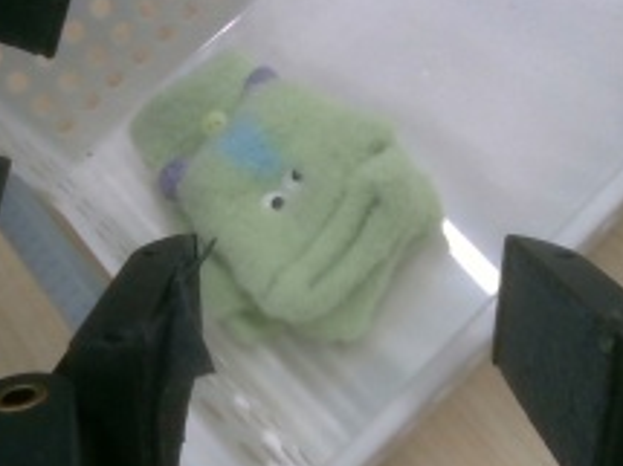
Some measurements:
Please tell me whether point [346, 108] or point [386, 91] is farther from the camera. Answer in JSON.

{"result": "point [386, 91]"}

Please tell me whether point [427, 221] or point [207, 134] is farther from the camera. Answer in JSON.

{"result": "point [207, 134]"}

camera to point [155, 99] distance pls
Answer in centimetres. No need to be exact. Answer in JSON.

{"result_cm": 24}

